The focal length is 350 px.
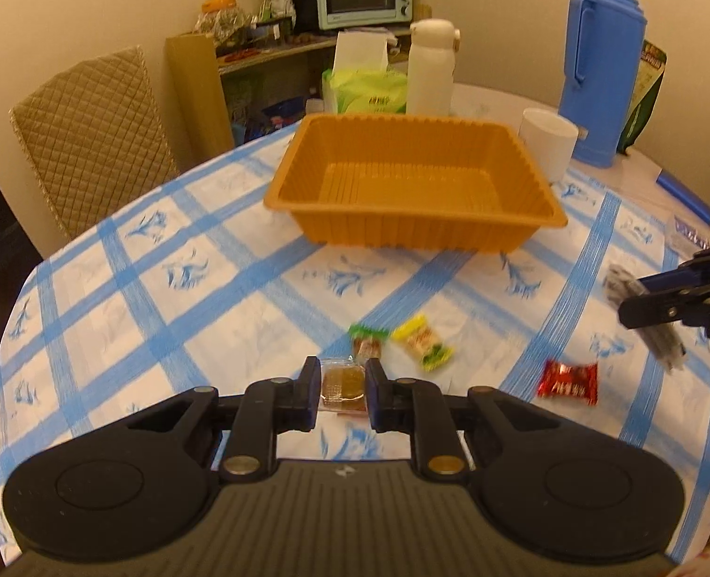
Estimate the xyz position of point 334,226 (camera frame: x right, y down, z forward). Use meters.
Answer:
(-0.018, -0.056, 0.315)

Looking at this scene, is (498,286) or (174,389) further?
(498,286)

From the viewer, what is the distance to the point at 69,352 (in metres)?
0.26

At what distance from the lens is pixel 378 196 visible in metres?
0.39

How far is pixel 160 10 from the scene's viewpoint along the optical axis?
731mm

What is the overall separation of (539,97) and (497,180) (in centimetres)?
89.8

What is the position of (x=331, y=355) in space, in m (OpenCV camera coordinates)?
(-0.018, 0.052, 0.265)

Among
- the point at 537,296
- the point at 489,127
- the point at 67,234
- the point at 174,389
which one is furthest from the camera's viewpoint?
the point at 67,234

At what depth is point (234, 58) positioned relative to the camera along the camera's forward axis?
0.75 meters

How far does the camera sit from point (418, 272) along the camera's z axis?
0.32 meters

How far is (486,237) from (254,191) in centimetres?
27.8

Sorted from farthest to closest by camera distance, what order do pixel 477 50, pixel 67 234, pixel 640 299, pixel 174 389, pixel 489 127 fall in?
pixel 477 50
pixel 67 234
pixel 489 127
pixel 174 389
pixel 640 299

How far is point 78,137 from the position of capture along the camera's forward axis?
66.9cm

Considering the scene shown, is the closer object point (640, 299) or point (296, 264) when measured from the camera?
point (640, 299)

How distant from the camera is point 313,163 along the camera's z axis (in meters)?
0.39

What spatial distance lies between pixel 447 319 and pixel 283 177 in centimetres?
19.5

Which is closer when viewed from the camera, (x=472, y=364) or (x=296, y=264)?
(x=472, y=364)

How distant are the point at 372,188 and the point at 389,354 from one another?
220 mm

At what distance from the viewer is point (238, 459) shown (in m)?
0.06

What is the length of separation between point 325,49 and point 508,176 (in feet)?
3.53

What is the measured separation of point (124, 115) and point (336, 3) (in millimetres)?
757

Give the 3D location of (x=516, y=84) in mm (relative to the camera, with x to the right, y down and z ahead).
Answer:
(583, -721, 997)

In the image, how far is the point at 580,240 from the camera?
0.35m
